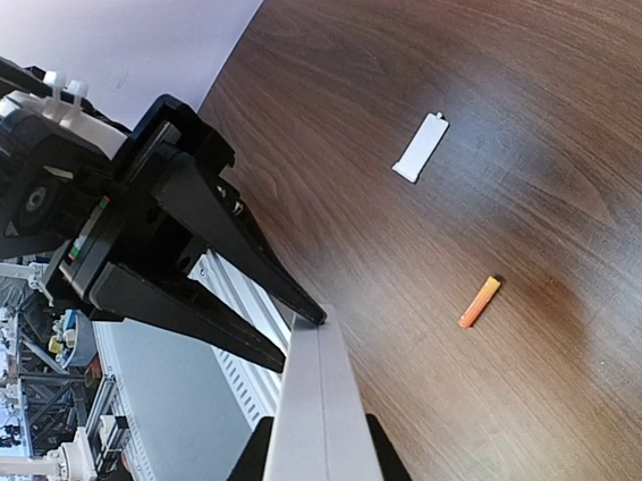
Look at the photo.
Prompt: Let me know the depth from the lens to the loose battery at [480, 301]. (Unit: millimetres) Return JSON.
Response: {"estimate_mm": 264}

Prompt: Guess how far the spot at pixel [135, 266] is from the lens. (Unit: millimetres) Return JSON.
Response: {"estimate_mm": 140}

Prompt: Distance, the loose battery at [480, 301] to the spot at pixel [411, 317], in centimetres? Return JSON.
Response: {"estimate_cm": 6.5}

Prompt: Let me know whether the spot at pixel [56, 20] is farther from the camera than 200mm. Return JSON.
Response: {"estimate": true}

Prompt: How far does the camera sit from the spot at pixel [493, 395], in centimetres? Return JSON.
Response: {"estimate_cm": 25.0}

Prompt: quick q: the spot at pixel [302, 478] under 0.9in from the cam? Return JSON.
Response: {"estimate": false}

